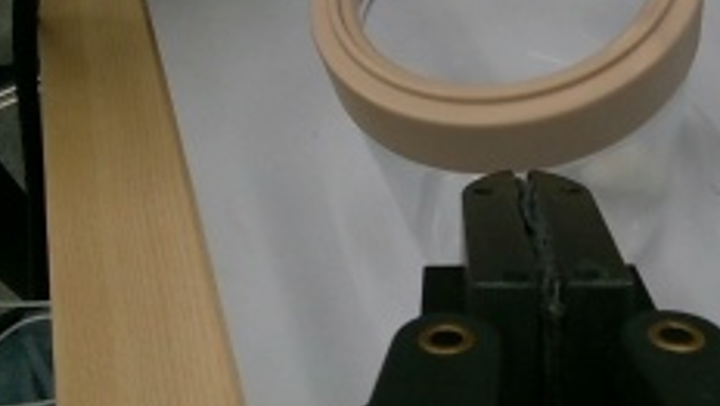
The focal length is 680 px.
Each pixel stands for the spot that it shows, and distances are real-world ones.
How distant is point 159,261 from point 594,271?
0.193 metres

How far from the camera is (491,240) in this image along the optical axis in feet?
0.285

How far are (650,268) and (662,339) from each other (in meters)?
0.128

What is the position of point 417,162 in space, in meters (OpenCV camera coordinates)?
(0.011, -0.008, 0.126)

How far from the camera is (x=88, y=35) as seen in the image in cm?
31.8

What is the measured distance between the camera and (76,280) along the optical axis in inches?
9.90

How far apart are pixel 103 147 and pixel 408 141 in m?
0.188

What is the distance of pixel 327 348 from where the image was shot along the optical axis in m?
0.201

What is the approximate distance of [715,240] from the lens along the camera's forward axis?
7.12 inches

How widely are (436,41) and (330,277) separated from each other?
3.89 inches

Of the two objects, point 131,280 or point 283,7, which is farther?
point 283,7

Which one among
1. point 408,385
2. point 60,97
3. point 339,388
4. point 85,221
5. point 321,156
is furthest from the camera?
point 60,97

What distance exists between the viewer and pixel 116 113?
0.287m

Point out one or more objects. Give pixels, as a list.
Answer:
- beige rim ring (510, 97)

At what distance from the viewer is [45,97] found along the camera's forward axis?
1.001 ft

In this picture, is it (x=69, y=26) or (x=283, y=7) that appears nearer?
(x=283, y=7)

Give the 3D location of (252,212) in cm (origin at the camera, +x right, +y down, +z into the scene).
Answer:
(-3.5, 0.3, 23.4)

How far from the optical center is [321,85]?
0.255 meters
